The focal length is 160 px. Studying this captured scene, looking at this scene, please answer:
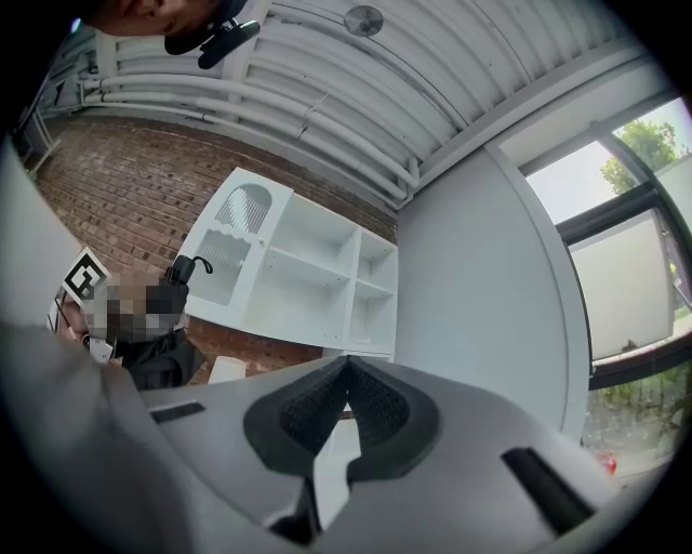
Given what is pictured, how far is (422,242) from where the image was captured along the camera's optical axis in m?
1.263

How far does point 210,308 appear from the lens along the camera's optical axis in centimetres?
43.0

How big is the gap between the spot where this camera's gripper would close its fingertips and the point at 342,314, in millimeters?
638

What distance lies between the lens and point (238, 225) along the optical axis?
551mm

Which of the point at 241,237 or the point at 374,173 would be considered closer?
the point at 241,237

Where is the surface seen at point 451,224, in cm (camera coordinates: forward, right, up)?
(105.5, 75.0, 36.9)

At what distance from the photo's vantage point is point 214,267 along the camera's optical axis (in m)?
0.477

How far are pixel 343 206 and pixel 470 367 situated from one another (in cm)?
142.9

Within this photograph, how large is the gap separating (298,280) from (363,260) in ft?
1.605

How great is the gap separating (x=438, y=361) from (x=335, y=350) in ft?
2.034

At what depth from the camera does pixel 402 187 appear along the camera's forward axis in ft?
4.426

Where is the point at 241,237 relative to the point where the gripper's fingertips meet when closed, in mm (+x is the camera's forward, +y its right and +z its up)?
(439, -398, 195)

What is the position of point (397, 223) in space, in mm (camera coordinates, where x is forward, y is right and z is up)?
(1643, 511, 544)

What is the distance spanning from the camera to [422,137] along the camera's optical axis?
1.166m

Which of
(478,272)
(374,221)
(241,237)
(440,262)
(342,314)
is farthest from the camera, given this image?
(374,221)

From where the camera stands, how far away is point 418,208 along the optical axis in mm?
1415

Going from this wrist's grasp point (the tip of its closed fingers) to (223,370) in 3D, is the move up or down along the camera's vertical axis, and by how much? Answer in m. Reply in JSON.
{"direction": "down", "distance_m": 0.287}

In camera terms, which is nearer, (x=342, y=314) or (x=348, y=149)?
(x=342, y=314)

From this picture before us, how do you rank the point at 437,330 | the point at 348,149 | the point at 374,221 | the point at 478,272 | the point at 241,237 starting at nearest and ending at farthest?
the point at 241,237, the point at 478,272, the point at 437,330, the point at 348,149, the point at 374,221

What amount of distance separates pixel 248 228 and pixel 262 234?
0.061m

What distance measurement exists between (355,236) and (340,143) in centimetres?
88.2

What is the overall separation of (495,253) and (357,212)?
3.594ft

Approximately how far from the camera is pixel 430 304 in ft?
3.327

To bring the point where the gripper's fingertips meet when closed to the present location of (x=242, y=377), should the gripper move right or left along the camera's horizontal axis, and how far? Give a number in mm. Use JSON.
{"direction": "left", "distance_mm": 385}

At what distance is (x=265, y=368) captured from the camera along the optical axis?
720 millimetres

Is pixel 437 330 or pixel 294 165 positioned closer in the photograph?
pixel 437 330

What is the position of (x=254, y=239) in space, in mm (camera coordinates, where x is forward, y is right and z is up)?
(567, -360, 135)
